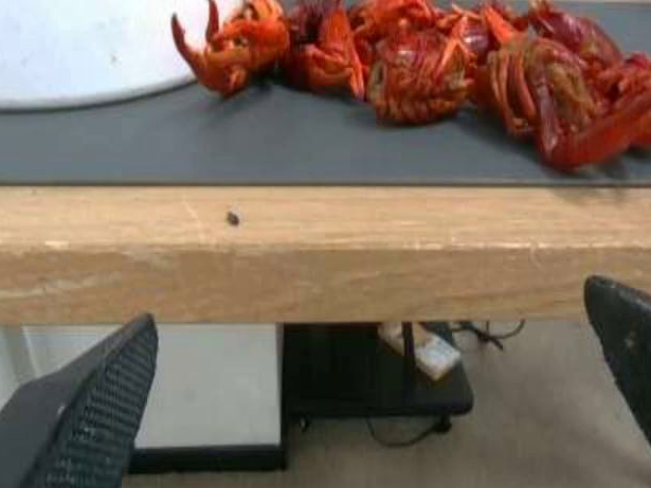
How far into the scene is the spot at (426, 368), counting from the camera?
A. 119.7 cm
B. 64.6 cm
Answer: A
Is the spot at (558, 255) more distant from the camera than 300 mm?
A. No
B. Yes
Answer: A
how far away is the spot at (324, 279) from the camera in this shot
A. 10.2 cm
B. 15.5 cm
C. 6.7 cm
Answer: B
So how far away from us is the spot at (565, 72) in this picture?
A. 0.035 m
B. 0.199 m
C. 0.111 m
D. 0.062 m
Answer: B
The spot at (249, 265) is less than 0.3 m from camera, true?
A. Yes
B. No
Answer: A
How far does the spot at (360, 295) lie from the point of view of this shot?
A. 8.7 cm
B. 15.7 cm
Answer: B
